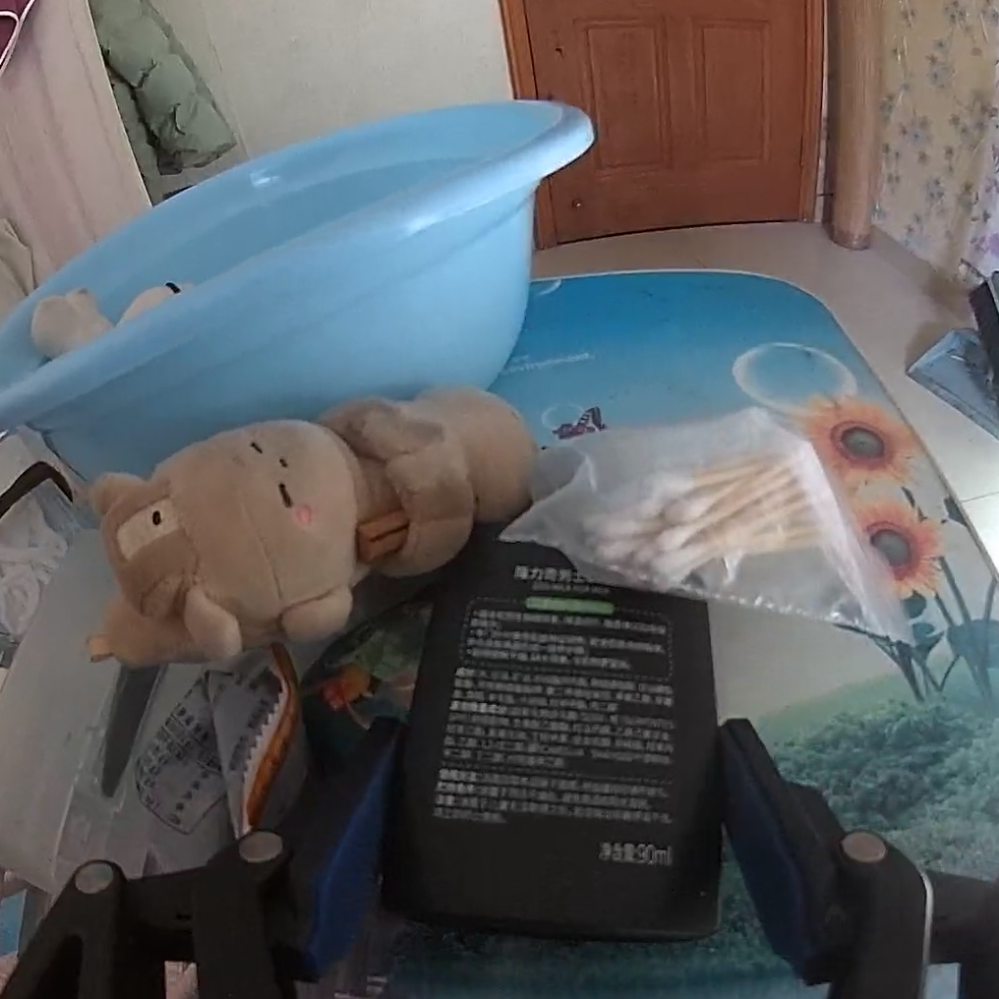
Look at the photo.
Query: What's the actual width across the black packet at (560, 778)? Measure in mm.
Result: About 56 millimetres.
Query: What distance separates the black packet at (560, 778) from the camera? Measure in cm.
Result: I'd estimate 9.9 centimetres.
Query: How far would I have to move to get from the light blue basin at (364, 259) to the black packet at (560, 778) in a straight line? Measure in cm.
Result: I'd say 10.3 centimetres.
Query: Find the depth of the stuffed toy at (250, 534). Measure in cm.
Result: Close to 9.6 centimetres.
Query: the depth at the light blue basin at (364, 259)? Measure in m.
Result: Roughly 0.101 metres from the viewpoint.
